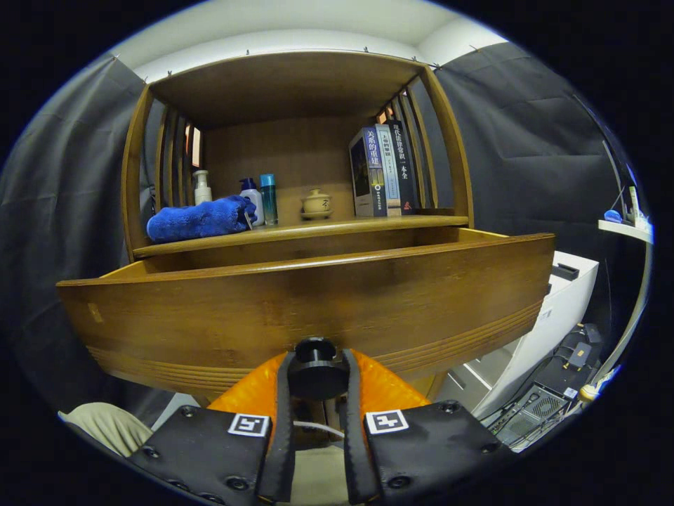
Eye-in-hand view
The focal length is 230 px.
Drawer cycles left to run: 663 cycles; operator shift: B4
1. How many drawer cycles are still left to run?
663 cycles.
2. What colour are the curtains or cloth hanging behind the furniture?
The cloth is black or dark grey.
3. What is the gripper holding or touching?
The drawer's round black knob.
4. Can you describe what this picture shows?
A gripper with orange and black fingers is at the front of a wooden cabinet with an open drawer, and above the drawer is a shelf with a rolled towel, bottles, a small lidded pot and some books.
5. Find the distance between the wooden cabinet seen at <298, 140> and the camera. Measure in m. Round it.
~0.66 m.
